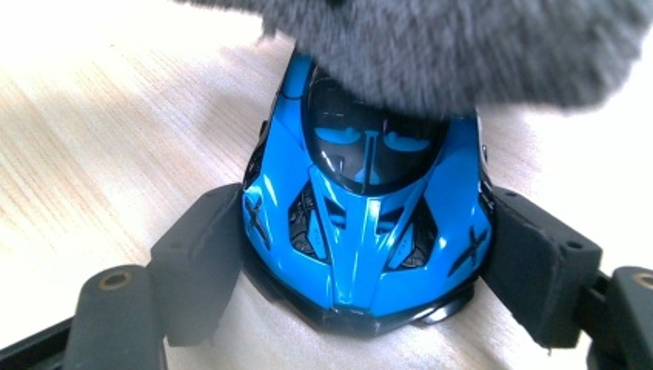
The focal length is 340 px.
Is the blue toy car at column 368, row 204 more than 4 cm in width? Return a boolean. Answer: True
